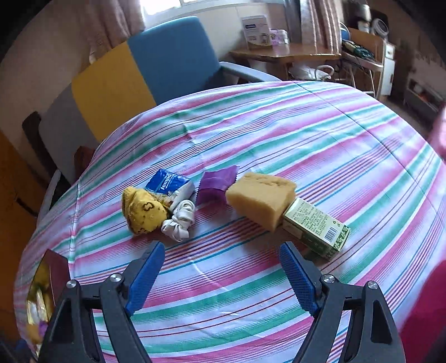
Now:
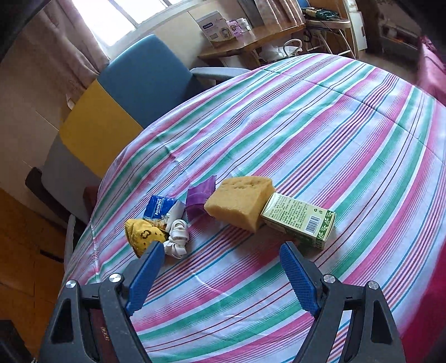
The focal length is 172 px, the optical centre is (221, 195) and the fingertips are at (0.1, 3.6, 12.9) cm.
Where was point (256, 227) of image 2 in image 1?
[275, 225]
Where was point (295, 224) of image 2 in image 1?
[315, 230]
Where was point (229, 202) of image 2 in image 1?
[256, 194]
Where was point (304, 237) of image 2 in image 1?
[319, 244]
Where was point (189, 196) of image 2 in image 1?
[207, 179]
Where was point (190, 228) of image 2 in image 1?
[196, 212]
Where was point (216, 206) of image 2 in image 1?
[241, 195]
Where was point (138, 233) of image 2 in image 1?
[140, 203]
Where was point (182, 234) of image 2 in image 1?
[189, 216]
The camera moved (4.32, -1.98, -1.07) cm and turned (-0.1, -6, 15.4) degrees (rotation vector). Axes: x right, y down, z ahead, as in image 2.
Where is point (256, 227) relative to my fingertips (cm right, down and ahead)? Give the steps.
In image 1: (275, 225)
Lens distortion: small
Corrected for the turn = (275, 225) rotated by (0.1, 6, -15.4) degrees = (302, 207)
Disparity in x = 302 - 256 = 46 px
Pixels from centre = 302 - 221 = 81 px
Depth = (focal length · move right - pixels from centre · move ahead) / disparity = (172 · 4.32 - 81 · (-1.07)) / 46 = (743.04 - (-86.67)) / 46 = 829.71 / 46 = 18.0 cm
Right of the camera = (x - centre x) · depth / focal length = (256 - 221) · 18.0 / 172 = 3.7 cm
Down from the camera = (y - centre y) · depth / focal length = (227 - 195) · 18.0 / 172 = 3.3 cm
Offset = (right, down, depth) - fingertips = (3.7, 3.3, 18.0) - (0.1, 3.6, 12.9) = (3.6, -0.3, 5.1) cm
If I closed now, would that point be between the fingertips? no
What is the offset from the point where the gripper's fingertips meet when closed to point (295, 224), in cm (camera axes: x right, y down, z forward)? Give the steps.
In image 1: (315, 230)
Lens distortion: too large to triangulate
Depth by eye ≈ 14.5 cm
Right of the camera ≈ 6.7 cm
Down from the camera ≈ 2.6 cm
Offset = (right, down, depth) - fingertips = (6.7, 2.6, 14.5) - (0.1, 3.6, 12.9) = (6.6, -1.0, 1.6) cm
If I closed now, would that point be between the fingertips? no
